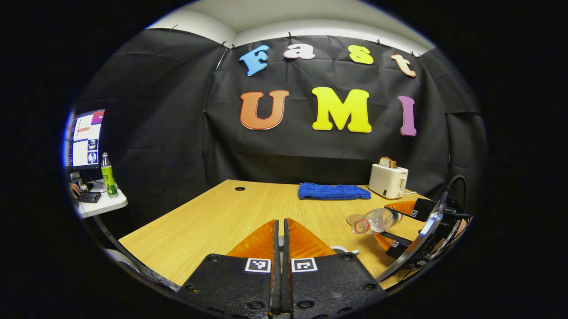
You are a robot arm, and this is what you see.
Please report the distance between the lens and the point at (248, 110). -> 32.2in
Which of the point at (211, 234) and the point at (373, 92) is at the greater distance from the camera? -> The point at (373, 92)
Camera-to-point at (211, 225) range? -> 12.6in
